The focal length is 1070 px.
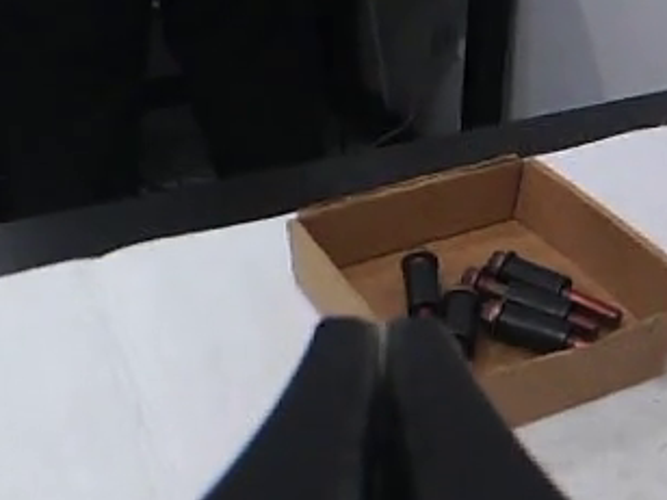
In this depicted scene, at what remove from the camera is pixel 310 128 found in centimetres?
140.5

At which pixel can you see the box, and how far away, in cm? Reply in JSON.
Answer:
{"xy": [607, 356], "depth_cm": 49.0}

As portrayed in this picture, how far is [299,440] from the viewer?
0.090 metres

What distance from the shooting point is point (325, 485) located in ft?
0.275

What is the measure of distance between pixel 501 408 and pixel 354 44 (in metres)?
1.960

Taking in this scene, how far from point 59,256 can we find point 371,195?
7.16 inches

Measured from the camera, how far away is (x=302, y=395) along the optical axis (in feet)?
0.321

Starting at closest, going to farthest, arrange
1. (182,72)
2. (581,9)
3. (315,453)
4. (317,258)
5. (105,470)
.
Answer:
(315,453) → (105,470) → (317,258) → (182,72) → (581,9)

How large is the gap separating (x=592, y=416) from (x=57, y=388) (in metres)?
0.248

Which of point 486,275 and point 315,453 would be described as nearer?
point 315,453

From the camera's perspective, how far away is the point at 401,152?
2.370 feet

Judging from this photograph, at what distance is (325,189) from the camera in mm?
681

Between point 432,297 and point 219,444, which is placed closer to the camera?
point 219,444

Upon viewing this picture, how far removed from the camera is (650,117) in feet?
2.482

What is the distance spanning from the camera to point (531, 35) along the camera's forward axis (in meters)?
1.656

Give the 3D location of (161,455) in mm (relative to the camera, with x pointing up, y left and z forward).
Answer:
(-87, 74, 483)

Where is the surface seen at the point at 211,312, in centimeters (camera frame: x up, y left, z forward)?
(-3.2, 6.4, 57.0)

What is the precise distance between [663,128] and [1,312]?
17.79 inches
